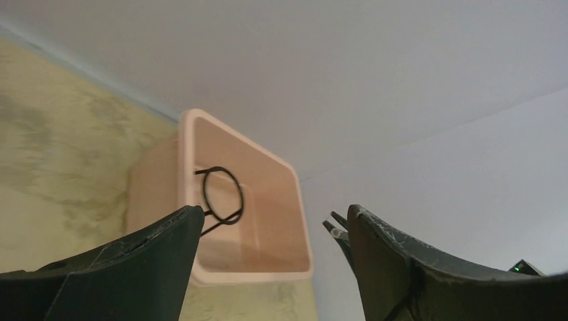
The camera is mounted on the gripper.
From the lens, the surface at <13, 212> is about 29 cm away.
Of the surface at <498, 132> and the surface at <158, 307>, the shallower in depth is the surface at <158, 307>.
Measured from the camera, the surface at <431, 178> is 75 cm away.
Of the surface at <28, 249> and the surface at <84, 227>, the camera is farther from the surface at <84, 227>.
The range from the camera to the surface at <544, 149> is 65 cm.
